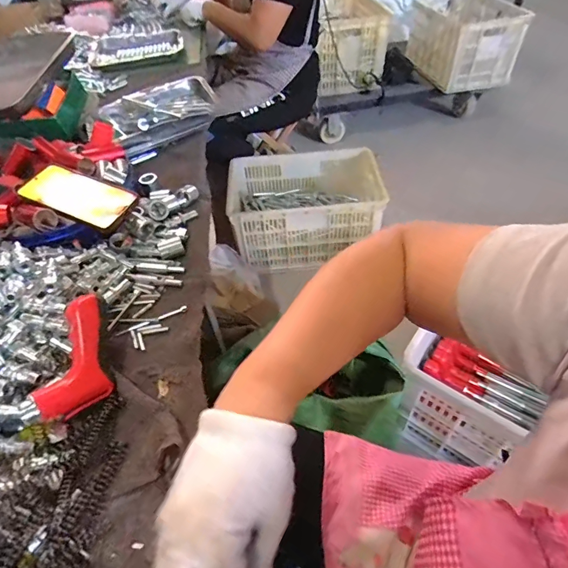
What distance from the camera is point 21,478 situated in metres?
0.352

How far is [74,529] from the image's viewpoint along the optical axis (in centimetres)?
33.6

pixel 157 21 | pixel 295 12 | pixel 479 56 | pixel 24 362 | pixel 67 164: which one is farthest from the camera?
pixel 479 56

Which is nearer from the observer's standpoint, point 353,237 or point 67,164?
point 67,164

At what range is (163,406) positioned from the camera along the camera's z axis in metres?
0.390

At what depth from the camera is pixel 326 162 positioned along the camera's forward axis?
54.28 inches

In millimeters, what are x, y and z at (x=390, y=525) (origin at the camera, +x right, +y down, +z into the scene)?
(116, 264, 437)

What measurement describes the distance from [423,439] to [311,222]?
2.183 feet

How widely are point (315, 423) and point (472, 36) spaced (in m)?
1.692

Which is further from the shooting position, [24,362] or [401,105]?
[401,105]

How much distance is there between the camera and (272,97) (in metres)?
1.373

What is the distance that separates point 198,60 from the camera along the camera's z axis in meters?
1.141

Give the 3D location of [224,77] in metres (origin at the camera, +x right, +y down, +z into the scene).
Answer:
(-0.234, -0.815, 1.541)

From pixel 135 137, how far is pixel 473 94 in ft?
5.891

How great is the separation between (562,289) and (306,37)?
1355mm

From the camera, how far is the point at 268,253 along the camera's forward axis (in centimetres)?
129.3

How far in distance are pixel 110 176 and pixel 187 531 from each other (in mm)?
528

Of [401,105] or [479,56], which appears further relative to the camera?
[401,105]

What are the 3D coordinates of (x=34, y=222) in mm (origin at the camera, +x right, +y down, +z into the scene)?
(-342, -85, 535)

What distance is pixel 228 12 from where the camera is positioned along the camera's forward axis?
4.072 feet

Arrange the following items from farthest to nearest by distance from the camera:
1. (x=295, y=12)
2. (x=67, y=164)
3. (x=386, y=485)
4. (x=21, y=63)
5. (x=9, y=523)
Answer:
1. (x=295, y=12)
2. (x=21, y=63)
3. (x=67, y=164)
4. (x=386, y=485)
5. (x=9, y=523)

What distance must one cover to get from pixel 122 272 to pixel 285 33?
1.098 m

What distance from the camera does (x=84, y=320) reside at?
42.0 centimetres
